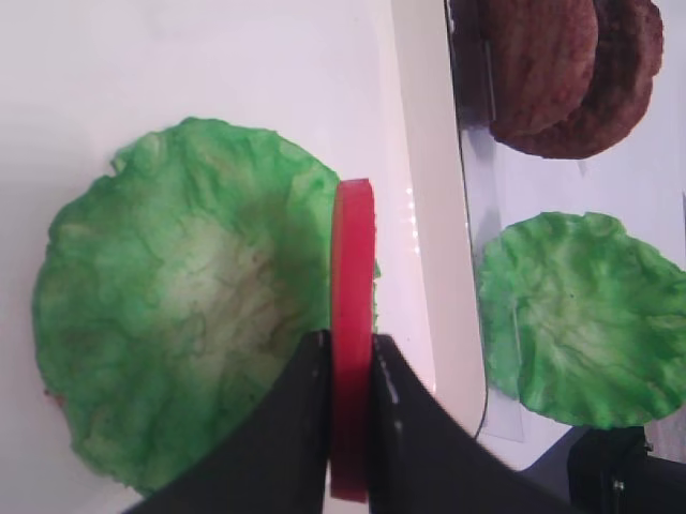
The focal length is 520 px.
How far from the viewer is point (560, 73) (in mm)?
219

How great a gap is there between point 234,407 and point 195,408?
11 mm

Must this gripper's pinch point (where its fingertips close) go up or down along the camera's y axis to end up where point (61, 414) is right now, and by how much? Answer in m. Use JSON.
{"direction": "down", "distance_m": 0.025}

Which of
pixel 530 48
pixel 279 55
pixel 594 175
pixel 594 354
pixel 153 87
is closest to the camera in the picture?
pixel 153 87

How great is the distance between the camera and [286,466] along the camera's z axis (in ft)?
0.223

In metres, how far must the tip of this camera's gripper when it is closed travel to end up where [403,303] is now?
0.134

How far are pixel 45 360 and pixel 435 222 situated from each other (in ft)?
0.582

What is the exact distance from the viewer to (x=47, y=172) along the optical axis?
0.501ft

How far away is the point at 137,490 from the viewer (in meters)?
0.143

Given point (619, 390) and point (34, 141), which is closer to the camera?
point (34, 141)

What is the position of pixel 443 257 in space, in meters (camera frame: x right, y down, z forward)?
(0.049, 0.012, 0.258)

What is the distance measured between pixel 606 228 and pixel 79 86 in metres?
0.234

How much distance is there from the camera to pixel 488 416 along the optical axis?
0.288m

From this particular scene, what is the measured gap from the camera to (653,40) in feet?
0.759

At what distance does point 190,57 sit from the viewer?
182 millimetres

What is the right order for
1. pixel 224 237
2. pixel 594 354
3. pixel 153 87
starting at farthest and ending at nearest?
pixel 594 354 > pixel 153 87 > pixel 224 237

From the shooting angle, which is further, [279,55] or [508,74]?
[508,74]

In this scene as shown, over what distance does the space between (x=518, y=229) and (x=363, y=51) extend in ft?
0.427

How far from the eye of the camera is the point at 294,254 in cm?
16.2

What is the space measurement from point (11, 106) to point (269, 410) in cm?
12.1

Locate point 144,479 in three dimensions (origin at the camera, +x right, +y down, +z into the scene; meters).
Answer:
(-0.053, 0.065, 0.141)

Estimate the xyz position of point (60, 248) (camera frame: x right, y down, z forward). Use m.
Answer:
(-0.070, 0.004, 0.130)

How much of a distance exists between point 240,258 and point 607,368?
0.216 m

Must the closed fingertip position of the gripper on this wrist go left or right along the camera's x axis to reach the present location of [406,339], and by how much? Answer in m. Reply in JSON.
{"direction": "right", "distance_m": 0.029}

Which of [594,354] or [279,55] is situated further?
[594,354]

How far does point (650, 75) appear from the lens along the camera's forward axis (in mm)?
234

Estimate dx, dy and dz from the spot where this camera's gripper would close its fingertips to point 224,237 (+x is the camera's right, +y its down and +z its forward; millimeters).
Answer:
(-35, -27, 27)
